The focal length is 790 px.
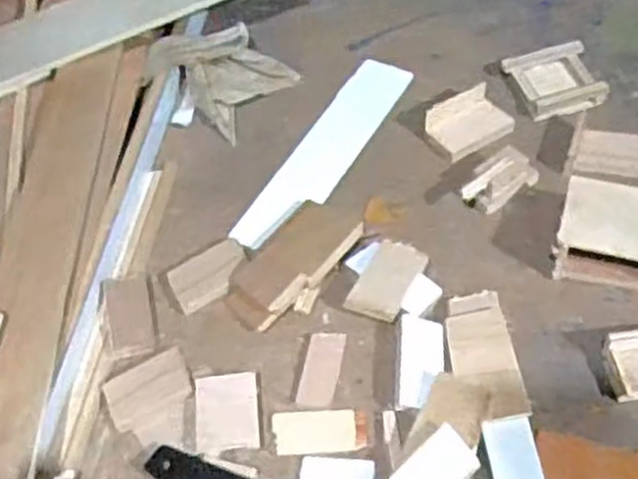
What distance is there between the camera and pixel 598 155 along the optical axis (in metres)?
0.892

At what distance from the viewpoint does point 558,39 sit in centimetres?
104.0

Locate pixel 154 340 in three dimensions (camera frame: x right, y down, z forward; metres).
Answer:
(-0.169, 0.103, 0.815)

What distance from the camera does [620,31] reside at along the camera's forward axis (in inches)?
40.75

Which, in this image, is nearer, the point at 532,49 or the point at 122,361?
the point at 122,361

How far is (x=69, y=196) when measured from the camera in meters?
0.861

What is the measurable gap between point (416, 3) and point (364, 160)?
0.266 meters

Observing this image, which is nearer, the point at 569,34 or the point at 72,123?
the point at 72,123

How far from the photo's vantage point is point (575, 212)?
2.601ft

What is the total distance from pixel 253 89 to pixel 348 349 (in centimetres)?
38.4

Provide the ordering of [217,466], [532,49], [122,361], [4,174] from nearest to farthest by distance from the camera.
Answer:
[217,466] → [122,361] → [4,174] → [532,49]

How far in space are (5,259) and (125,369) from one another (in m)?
0.163

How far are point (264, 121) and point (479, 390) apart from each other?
44.7 centimetres

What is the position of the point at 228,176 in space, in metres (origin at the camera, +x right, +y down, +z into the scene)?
(-0.107, -0.075, 0.936)

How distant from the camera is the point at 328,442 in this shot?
73.0cm

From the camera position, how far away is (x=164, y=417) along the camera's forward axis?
761 millimetres

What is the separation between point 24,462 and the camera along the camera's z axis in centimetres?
68.0

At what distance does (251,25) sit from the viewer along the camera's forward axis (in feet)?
3.464

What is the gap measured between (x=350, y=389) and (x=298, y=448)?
76mm

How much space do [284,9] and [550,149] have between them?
41.0cm

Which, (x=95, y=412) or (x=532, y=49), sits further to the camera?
(x=532, y=49)

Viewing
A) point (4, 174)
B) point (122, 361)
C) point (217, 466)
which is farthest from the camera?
point (4, 174)

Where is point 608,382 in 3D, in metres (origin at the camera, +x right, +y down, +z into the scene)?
(0.272, 0.134, 0.738)
